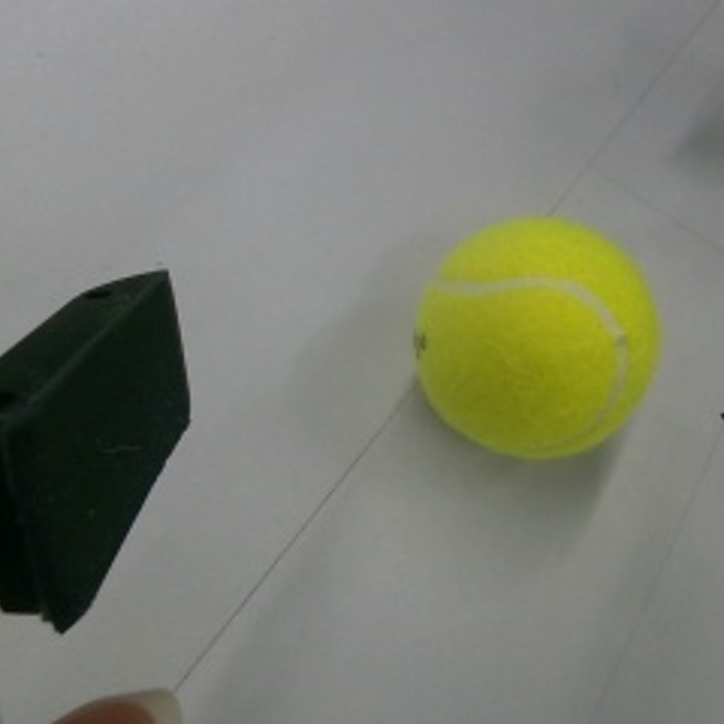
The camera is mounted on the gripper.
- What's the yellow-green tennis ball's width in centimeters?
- 6.2 centimetres
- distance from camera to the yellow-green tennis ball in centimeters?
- 15.3 centimetres
